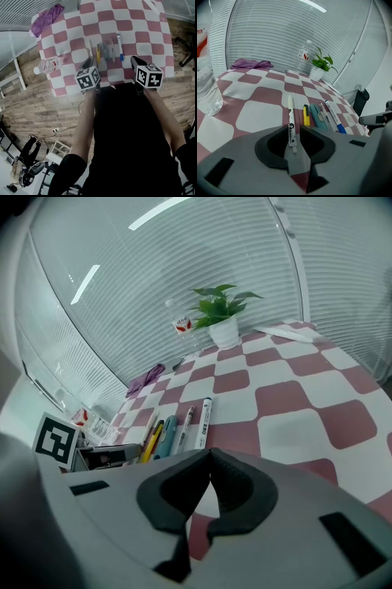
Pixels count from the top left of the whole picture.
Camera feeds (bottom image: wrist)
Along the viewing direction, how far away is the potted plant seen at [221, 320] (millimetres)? 296 millimetres
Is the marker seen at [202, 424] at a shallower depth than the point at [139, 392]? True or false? True
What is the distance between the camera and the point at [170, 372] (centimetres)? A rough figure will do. 47 centimetres
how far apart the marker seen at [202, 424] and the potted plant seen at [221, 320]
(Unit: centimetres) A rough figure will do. 29 centimetres
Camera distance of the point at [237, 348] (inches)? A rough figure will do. 13 inches
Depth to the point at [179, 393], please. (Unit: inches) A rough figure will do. 13 inches
